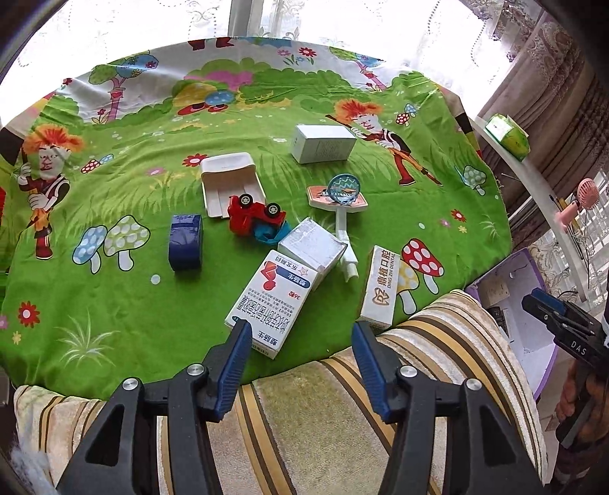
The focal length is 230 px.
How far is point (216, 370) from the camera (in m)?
0.08
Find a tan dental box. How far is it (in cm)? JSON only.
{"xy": [383, 286], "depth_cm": 20.7}
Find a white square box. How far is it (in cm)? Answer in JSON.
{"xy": [312, 248], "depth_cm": 19.2}
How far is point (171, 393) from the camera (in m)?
0.06
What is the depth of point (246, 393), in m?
0.14
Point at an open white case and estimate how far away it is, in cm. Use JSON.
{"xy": [230, 183], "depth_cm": 24.5}
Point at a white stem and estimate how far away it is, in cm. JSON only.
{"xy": [342, 230], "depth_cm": 24.0}
